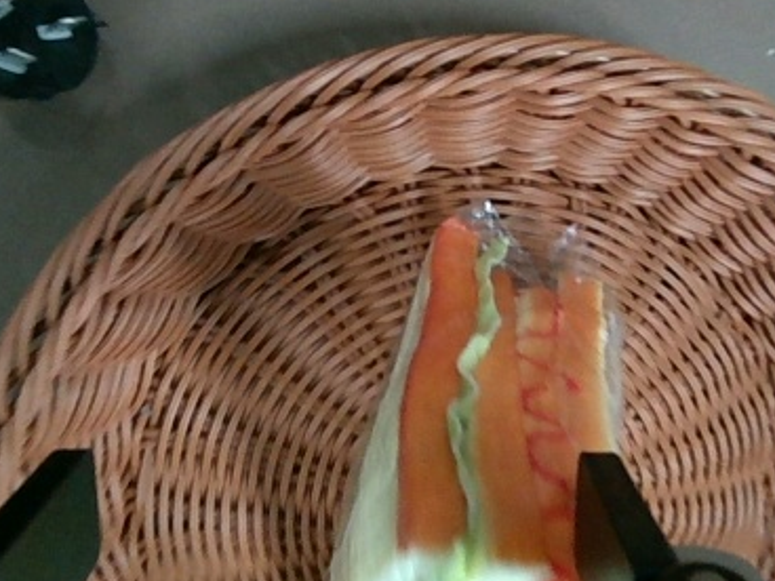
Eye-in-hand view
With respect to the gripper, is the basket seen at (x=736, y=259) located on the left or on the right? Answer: Right.
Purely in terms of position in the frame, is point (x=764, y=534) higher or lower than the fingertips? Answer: Lower.
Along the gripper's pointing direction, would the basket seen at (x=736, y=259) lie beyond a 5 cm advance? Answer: Yes.
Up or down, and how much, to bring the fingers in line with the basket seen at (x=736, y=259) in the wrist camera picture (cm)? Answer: 1.9 cm up.
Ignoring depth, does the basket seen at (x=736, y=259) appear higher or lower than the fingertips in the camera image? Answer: Higher.
